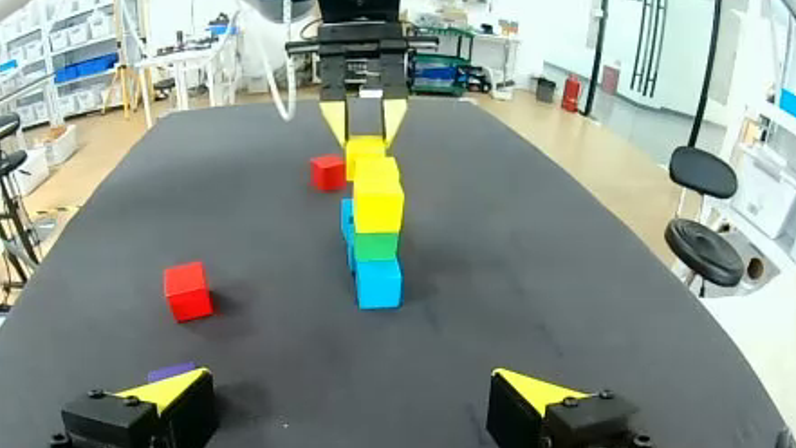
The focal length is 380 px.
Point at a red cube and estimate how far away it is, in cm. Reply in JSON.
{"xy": [186, 291], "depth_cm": 24.6}
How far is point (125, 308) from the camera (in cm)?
26.4
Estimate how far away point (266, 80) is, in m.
3.818
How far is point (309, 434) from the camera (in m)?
0.197
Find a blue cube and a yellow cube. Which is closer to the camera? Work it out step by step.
Blue cube: pixel (376, 277), depth: about 27.0 cm
Yellow cube: pixel (379, 199), depth: about 24.4 cm
Compare the depths: 24.4 < 27.0
Closer to the camera: yellow cube
